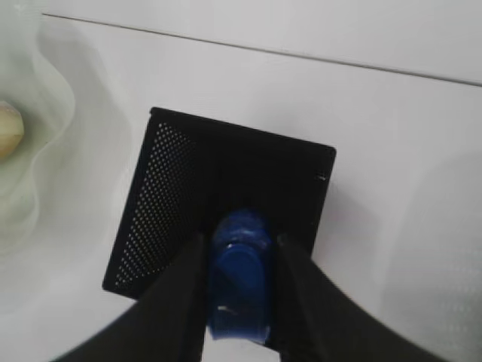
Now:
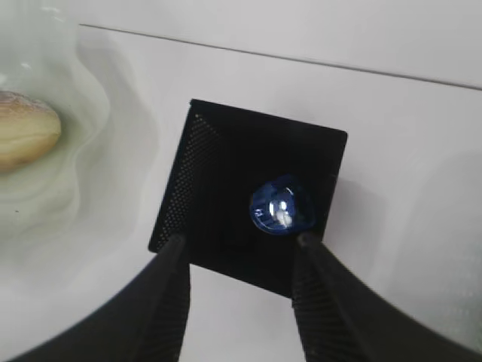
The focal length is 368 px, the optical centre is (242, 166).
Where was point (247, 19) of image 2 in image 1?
[229, 13]
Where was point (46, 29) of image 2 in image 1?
[7, 19]
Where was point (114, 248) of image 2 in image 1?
[81, 260]
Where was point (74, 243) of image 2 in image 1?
[39, 254]
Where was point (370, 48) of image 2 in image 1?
[362, 47]
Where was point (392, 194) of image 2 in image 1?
[382, 207]
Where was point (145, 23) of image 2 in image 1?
[119, 13]
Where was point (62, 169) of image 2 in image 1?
[26, 172]
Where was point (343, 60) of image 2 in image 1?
[332, 60]
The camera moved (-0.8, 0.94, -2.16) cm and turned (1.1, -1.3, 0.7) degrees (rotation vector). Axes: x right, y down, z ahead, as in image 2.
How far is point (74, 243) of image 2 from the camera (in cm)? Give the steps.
In image 1: (39, 254)
Lens distortion: small
Corrected for the turn = (39, 254) rotated by (-1.1, 1.3, -0.7) degrees = (50, 263)
Parallax in x = 50 − 74 = -24 px
Pixels from centre = 50 − 242 = -192 px
Depth = (focal length × move right − pixels from centre × move ahead) ÷ parallax = (368 × (-0.8) − (-192) × (-2.16)) ÷ (-24) = (-294.4 − 414.72) ÷ (-24) = -709.12 ÷ (-24) = 29.5 cm
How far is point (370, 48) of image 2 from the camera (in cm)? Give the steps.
In image 1: (362, 47)
Lens distortion: small
Corrected for the turn = (362, 47) rotated by (-1.1, 1.3, -0.7) degrees = (369, 52)
Parallax in y = 52 − 48 = 4 px, too small to triangulate
Estimated depth ≈ 26.8 cm
